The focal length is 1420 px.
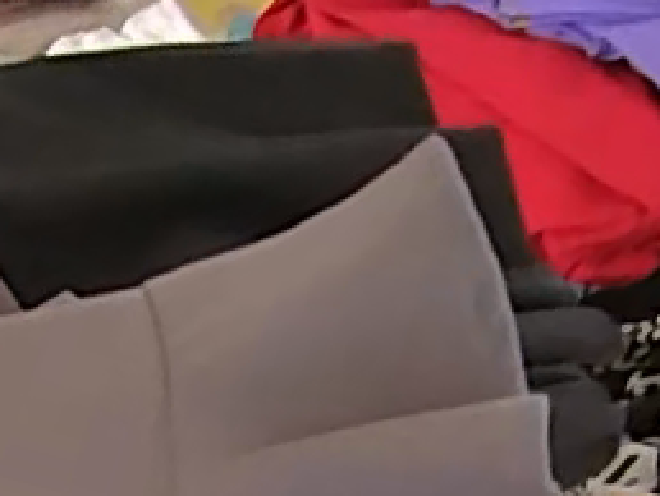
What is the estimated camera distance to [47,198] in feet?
1.130

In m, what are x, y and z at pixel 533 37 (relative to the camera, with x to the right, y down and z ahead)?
(0.149, -0.153, 1.055)

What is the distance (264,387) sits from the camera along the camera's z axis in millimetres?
265

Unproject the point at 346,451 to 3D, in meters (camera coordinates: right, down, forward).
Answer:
(0.003, 0.036, 0.249)

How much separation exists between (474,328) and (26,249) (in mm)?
123

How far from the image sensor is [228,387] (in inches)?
10.53

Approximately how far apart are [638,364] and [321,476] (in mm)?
448

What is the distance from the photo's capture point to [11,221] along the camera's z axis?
34.1cm

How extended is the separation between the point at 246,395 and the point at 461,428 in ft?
0.143

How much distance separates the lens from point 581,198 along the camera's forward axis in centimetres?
87.9

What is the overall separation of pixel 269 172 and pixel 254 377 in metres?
0.087

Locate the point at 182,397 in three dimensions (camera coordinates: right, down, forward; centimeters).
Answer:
(-2.8, 2.9, 27.0)

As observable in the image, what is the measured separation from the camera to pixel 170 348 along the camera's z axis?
0.276 metres

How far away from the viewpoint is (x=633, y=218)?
871 mm

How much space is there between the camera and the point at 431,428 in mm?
246

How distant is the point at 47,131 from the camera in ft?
1.252
